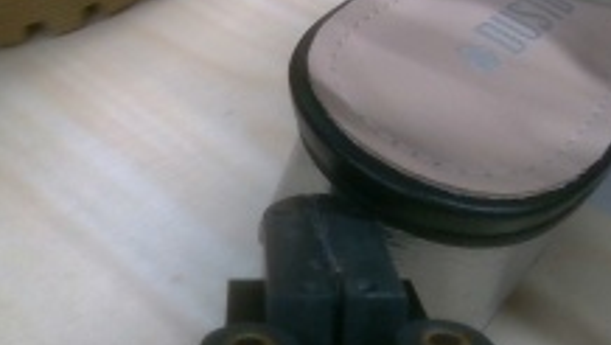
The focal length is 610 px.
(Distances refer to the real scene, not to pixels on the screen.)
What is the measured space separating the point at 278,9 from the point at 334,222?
5.10 inches

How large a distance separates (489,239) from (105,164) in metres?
0.110

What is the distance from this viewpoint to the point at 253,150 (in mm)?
167

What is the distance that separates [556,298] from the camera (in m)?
0.145

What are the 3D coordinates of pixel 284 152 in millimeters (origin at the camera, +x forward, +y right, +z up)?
(167, -6, 5)

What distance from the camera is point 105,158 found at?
162 millimetres

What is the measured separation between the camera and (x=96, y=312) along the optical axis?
136 millimetres

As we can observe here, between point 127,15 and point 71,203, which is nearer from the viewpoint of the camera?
point 71,203

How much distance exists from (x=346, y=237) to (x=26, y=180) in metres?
0.107

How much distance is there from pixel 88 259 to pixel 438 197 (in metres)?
0.096

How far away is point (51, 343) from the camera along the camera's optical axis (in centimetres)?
13.1

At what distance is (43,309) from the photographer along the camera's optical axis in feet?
0.443

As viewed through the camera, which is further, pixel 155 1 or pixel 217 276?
pixel 155 1

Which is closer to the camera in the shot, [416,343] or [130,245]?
[416,343]

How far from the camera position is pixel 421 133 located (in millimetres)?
87

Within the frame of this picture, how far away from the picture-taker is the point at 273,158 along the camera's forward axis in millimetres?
165

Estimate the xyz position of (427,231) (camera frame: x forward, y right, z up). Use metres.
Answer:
(0.086, 0.017, -0.008)

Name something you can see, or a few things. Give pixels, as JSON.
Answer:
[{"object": "tan insole", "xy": [489, 79]}]
